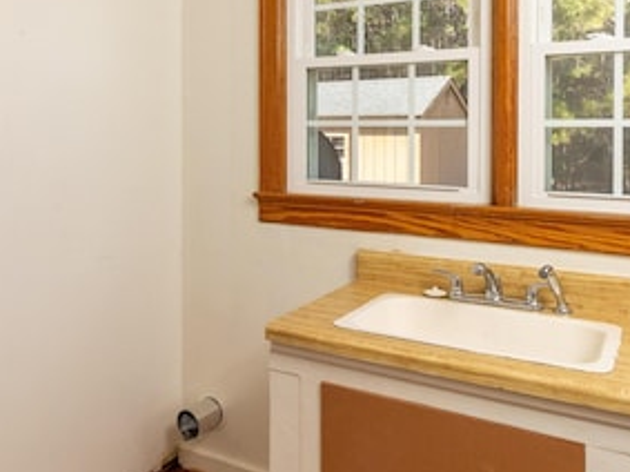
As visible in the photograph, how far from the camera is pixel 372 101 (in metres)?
2.21

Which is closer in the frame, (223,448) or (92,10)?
(92,10)

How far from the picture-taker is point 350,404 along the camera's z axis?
1.58 meters

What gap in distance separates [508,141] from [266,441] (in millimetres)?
1407

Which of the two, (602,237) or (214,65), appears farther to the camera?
(214,65)

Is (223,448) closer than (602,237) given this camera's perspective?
No

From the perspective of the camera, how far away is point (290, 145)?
2301 mm

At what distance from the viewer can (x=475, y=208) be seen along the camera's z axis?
203 cm

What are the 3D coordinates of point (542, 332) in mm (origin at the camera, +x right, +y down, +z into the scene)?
(615, 252, 1902)

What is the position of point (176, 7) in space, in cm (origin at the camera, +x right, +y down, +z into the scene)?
(-57, -93, 236)

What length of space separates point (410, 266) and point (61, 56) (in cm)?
133

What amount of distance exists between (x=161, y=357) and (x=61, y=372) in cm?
52

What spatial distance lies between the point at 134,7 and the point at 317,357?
55.9 inches

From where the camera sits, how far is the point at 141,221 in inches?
91.4

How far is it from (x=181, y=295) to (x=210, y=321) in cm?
17

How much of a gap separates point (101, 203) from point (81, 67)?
48 cm

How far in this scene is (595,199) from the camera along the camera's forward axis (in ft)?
6.37

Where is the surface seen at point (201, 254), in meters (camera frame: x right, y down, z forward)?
(-0.47, 0.07, 2.51)

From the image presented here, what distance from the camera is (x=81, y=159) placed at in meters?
2.01

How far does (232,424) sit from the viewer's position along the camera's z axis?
8.28 feet

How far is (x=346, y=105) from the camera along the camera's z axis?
2.25 m
